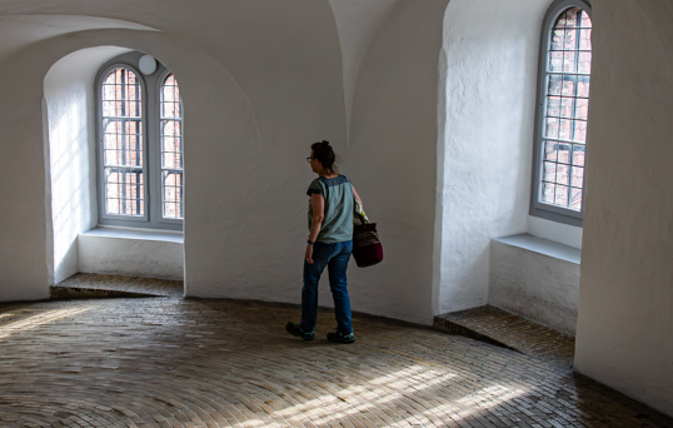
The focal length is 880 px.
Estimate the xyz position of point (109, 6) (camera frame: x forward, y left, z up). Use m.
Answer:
(8.90, 2.32, 2.12)

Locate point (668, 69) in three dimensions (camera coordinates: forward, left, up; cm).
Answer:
(622, -230, 100)

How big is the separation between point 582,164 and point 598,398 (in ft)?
9.44

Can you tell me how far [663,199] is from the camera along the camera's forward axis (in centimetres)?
641

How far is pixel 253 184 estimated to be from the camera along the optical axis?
34.0 feet

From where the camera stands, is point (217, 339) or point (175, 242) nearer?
point (217, 339)

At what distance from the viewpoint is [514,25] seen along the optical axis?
9.04 metres

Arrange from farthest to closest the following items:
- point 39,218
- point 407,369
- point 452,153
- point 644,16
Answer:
point 39,218
point 452,153
point 407,369
point 644,16

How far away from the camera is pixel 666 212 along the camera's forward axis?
6400mm

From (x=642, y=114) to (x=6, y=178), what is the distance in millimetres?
7849

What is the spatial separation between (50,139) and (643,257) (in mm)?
7575

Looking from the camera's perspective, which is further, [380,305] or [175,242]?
[175,242]

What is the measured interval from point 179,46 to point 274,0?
2163mm

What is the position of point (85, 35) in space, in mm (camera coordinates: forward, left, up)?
(10526, 3040, 2160)

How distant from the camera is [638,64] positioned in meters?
6.57

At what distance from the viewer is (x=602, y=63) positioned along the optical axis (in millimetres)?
7006

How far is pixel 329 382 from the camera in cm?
720

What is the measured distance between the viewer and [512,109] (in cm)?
927

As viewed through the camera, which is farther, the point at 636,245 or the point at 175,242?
the point at 175,242

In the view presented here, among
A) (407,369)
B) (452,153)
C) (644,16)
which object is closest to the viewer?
(644,16)

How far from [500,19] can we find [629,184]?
2.80 meters

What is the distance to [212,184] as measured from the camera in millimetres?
10582

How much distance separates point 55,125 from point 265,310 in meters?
3.83
